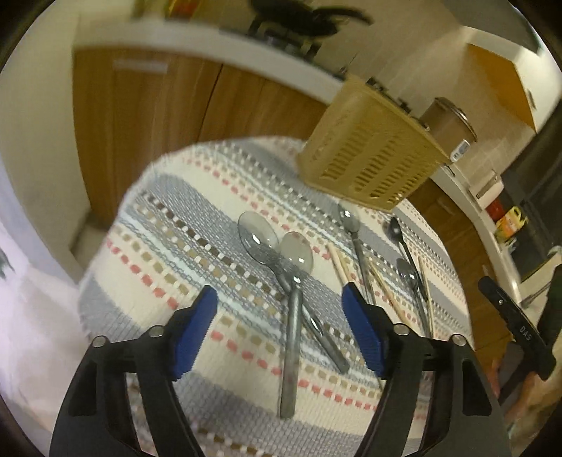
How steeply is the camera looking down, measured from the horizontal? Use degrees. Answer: 47
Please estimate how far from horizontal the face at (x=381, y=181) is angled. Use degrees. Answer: 88
